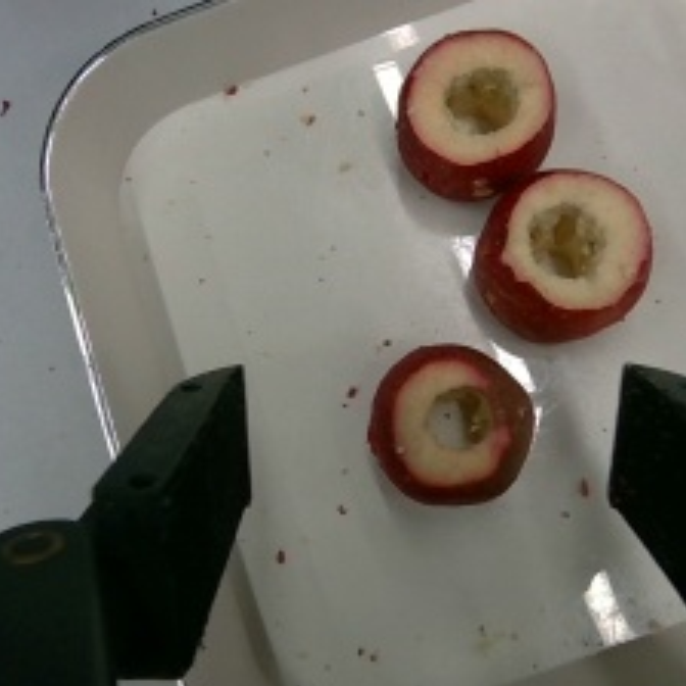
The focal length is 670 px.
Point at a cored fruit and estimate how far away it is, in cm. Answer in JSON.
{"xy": [451, 421], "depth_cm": 11.9}
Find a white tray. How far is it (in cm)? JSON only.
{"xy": [286, 255], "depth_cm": 13.8}
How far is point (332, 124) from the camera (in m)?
0.141
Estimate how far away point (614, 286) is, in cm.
11.2
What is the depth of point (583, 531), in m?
0.126
